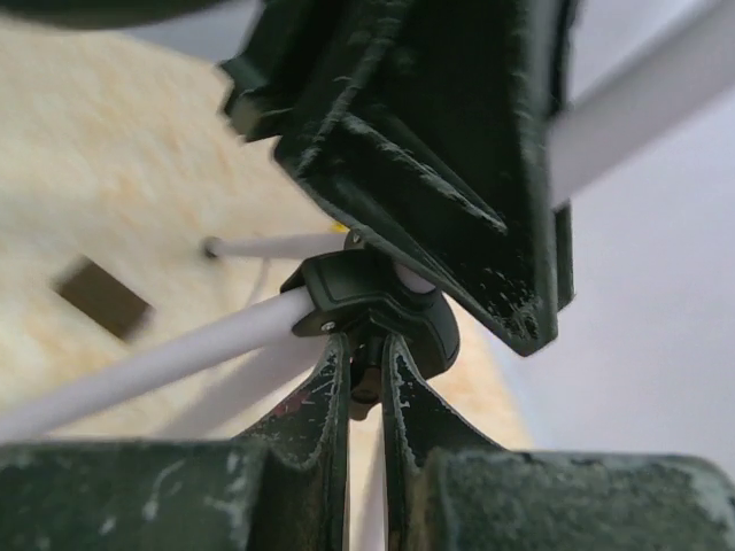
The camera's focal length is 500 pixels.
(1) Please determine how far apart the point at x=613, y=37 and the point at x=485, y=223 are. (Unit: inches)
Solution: 24
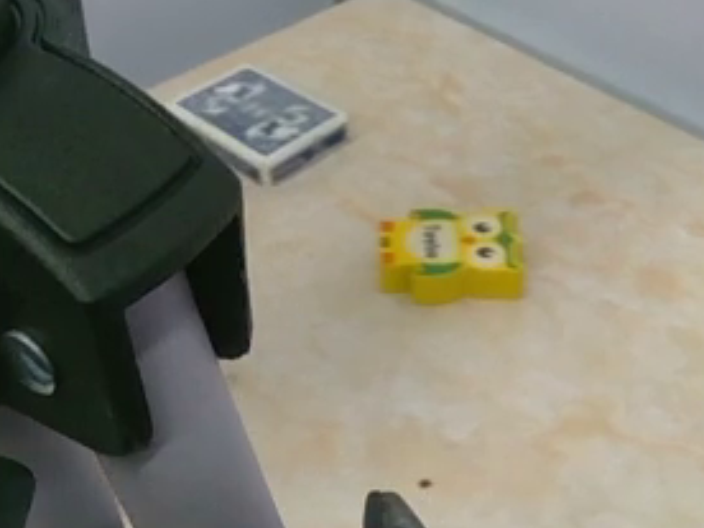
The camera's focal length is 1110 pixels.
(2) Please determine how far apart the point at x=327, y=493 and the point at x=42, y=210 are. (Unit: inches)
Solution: 15
